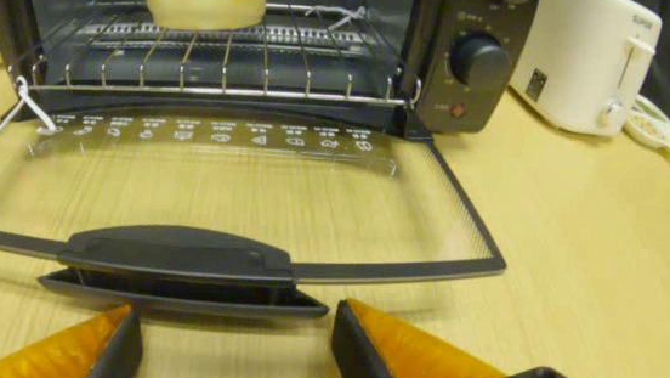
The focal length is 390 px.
which of the surface at 472,170 and the surface at 526,0 does the camera see from farther away Answer: The surface at 472,170.
The surface at 148,325 vs the surface at 104,44: is the first one farther from the camera? True or false? Answer: False.
the depth at the surface at 12,12 (mm)? Answer: Around 151 mm.
Say the depth of the surface at 236,231. [mm] Answer: Around 185 mm.
